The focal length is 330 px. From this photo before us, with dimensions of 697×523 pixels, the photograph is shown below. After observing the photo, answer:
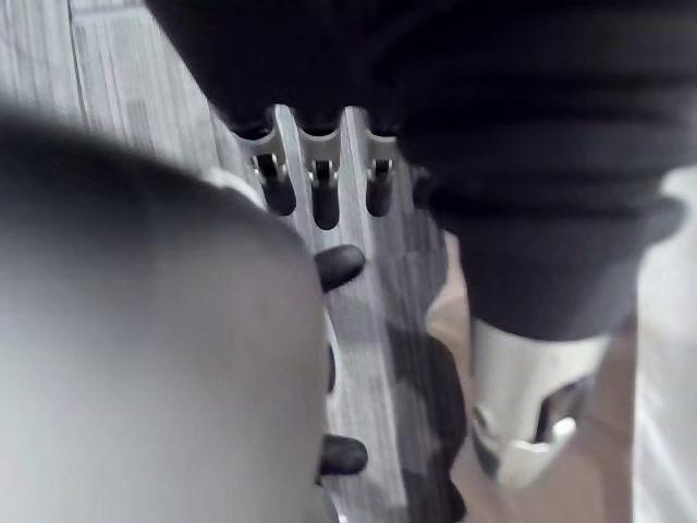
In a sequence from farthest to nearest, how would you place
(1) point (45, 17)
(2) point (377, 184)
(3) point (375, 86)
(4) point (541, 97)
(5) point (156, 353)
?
(1) point (45, 17) > (2) point (377, 184) > (5) point (156, 353) > (3) point (375, 86) > (4) point (541, 97)

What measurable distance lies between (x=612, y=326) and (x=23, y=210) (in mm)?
125

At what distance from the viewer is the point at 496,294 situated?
6.1cm

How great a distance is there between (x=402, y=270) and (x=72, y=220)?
0.562 metres

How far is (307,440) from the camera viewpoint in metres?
0.091

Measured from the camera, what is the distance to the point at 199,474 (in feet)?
0.323

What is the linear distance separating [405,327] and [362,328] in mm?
82

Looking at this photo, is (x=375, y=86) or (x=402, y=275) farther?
(x=402, y=275)

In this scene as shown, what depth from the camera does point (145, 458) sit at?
0.100 m

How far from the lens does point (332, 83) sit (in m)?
0.072

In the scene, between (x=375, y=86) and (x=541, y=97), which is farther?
(x=375, y=86)

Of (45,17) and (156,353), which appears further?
(45,17)

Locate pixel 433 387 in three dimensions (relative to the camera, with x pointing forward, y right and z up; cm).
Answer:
(61.9, 13.9, -21.8)

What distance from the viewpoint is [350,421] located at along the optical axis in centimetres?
61.2

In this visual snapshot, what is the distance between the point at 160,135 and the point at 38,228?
632mm

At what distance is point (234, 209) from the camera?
107 mm

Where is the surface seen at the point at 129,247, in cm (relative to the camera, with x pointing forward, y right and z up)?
(8.1, -5.7, 0.6)

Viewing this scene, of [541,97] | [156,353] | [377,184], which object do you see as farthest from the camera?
[377,184]

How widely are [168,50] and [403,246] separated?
55.2cm

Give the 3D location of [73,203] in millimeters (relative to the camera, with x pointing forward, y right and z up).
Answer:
(80, -69, 16)

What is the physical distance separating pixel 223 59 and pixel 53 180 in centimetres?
5.1

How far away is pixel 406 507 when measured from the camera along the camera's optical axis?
24.14 inches

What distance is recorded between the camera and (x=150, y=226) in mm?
87
